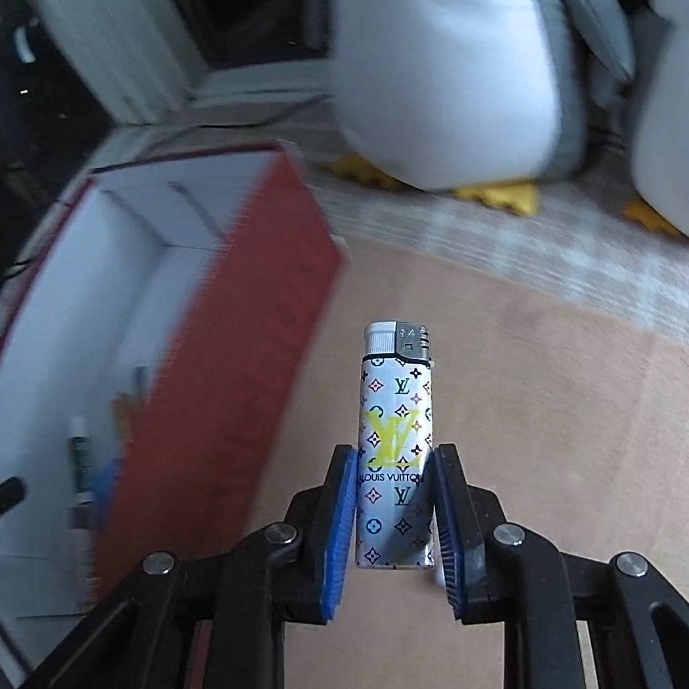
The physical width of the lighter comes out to 0.02 m.
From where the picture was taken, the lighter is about 0.11 m away.
